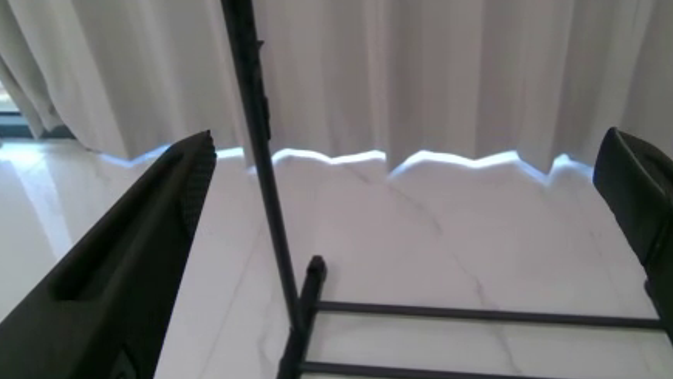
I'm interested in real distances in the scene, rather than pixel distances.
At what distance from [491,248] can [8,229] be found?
3.987ft

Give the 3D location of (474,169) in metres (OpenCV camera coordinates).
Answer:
(0.396, -0.058, 1.408)

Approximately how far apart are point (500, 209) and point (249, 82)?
2.780 ft

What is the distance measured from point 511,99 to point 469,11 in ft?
0.914

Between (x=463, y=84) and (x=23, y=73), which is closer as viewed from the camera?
(x=463, y=84)

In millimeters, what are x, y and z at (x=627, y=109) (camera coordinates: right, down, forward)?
(755, -208, 1239)

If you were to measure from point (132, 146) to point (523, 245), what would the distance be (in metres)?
1.154

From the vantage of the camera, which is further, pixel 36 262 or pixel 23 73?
pixel 23 73

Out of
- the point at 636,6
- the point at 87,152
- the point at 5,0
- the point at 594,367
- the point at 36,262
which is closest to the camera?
the point at 594,367

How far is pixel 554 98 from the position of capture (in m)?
1.245

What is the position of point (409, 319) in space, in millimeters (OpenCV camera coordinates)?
(149, 260, 1014)

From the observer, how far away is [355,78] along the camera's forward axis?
1.350 metres

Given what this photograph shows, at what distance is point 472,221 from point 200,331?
2.215ft

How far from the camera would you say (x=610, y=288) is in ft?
3.388

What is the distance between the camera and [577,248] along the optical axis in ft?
3.725

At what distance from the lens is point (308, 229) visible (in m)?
1.262

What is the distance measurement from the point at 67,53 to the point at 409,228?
107.2 centimetres

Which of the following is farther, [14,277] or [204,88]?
[204,88]

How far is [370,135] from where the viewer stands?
1448 mm

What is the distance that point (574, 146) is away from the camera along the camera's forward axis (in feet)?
4.429

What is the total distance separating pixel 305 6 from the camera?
125.3cm

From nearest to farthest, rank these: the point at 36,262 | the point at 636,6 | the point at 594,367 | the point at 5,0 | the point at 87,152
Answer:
the point at 594,367 < the point at 636,6 < the point at 36,262 < the point at 5,0 < the point at 87,152

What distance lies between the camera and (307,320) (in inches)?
39.54
